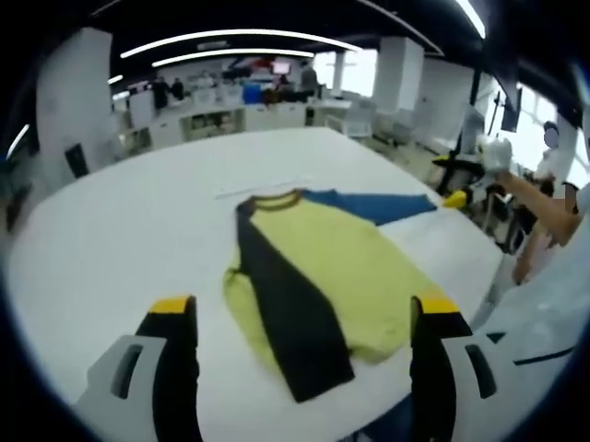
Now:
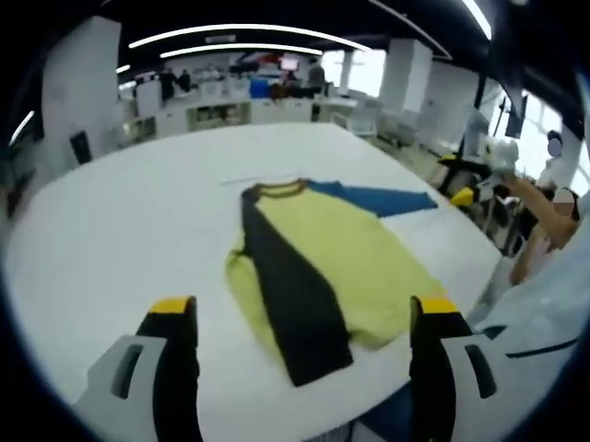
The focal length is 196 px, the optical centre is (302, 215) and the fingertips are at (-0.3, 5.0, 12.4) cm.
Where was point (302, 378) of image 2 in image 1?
[303, 394]
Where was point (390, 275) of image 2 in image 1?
[389, 285]
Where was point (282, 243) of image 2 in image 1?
[278, 258]
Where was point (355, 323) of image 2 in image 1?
[355, 339]
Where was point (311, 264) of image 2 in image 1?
[307, 279]
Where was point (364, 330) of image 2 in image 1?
[365, 345]
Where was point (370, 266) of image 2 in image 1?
[368, 277]
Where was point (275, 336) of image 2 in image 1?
[274, 354]
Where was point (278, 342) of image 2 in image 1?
[278, 359]
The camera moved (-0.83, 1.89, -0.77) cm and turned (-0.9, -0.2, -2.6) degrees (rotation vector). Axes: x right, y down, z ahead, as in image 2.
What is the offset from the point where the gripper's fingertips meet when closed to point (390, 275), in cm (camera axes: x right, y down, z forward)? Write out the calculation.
Same point in image 1: (389, 285)
Lens distortion: too large to triangulate
Estimated depth ≈ 32.3 cm
Right of the camera ≈ 16.2 cm
Down from the camera ≈ 11.1 cm
From the fingertips = (right, down, depth) - fingertips = (16.2, 11.1, 32.3) - (-0.3, 5.0, 12.4) = (16.5, 6.1, 19.9) cm
Is that point where the fingertips would close? no
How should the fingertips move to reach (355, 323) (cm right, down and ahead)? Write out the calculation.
Same point in image 1: (355, 339)
Lens distortion: too large to triangulate
Estimated depth ≈ 23.5 cm
Right of the camera ≈ 7.4 cm
Down from the camera ≈ 15.0 cm
From the fingertips = (right, down, depth) - fingertips = (7.4, 15.0, 23.5) - (-0.3, 5.0, 12.4) = (7.7, 10.0, 11.1) cm
Is that point where the fingertips would close? no
